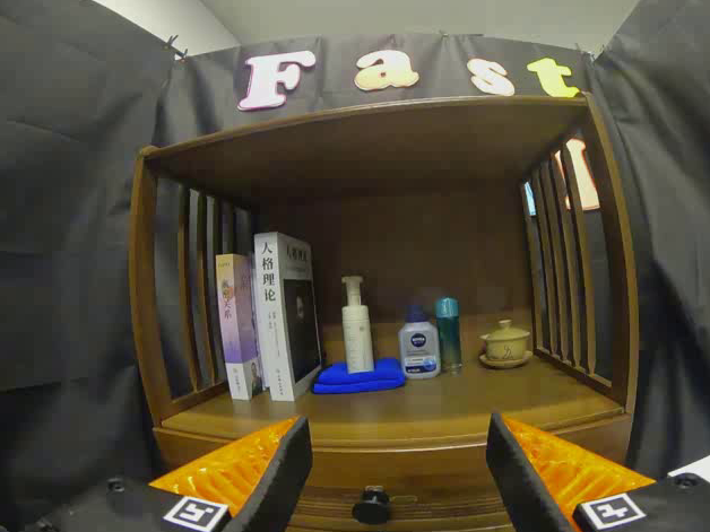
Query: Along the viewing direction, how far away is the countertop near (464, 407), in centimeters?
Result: Roughly 40.4 centimeters.
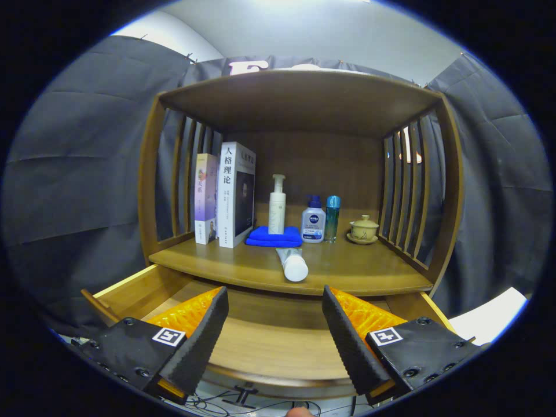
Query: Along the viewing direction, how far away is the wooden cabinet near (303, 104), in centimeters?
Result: Roughly 37.6 centimeters.
